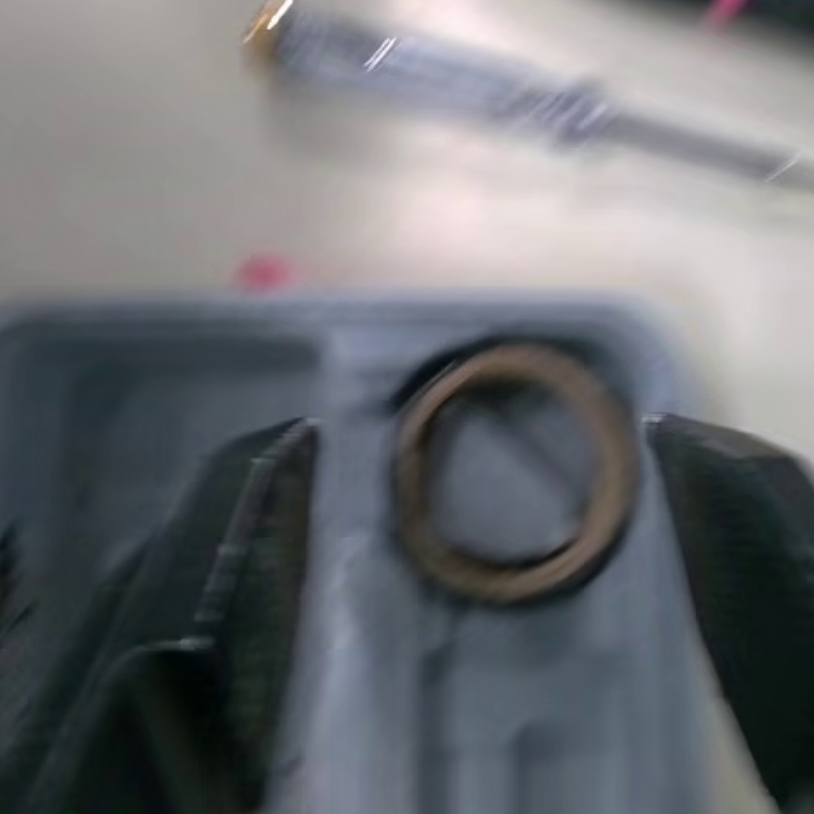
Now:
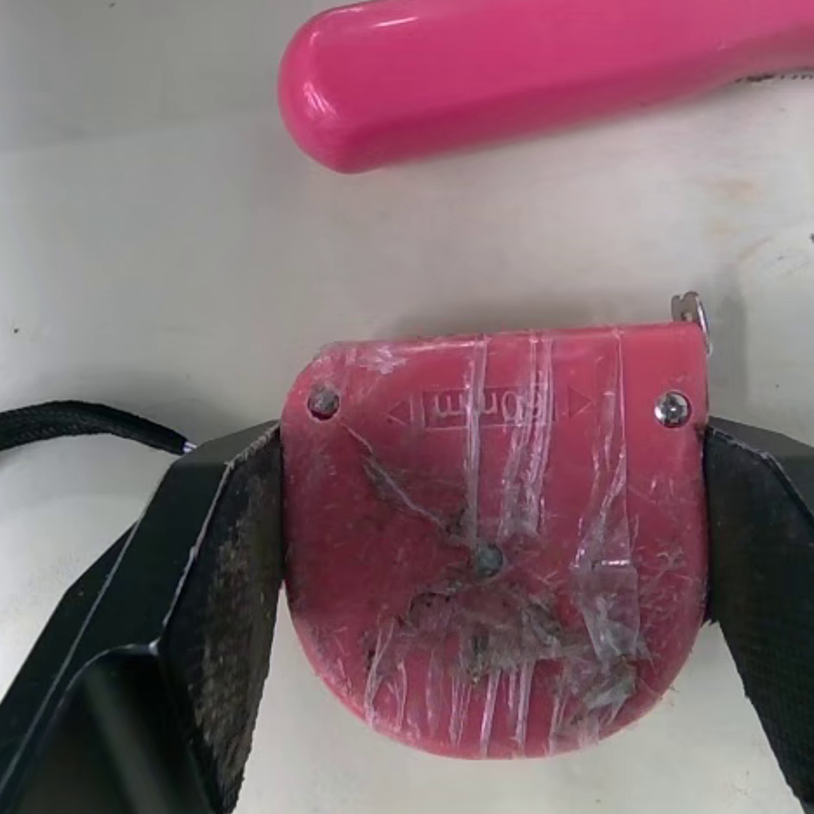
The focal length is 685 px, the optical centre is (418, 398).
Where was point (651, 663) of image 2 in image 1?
moved
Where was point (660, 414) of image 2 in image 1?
moved
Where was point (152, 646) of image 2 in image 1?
on the gripper
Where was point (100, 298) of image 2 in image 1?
out of view
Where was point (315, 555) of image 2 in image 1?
moved
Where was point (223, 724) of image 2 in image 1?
on the gripper
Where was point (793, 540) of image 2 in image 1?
on the gripper
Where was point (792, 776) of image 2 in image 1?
on the gripper
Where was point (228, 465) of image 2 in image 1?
on the gripper
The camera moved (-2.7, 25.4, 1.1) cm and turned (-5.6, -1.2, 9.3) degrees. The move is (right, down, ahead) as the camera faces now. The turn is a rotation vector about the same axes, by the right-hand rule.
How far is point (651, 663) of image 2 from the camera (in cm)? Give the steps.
Same point in image 1: it moved, so can't triangulate
Depth by eye ≈ 8.4 cm
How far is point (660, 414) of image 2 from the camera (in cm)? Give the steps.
Same point in image 1: it moved, so can't triangulate
Depth by eye ≈ 8.8 cm
